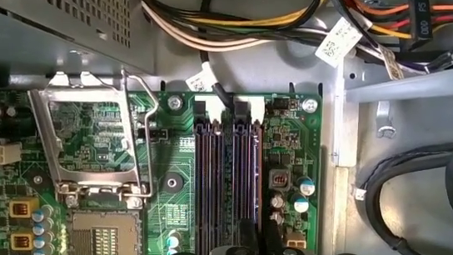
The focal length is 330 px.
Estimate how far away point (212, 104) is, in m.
0.166
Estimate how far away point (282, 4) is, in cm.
18.0
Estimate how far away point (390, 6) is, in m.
0.165
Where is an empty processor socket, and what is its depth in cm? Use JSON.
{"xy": [107, 244], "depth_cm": 18.2}
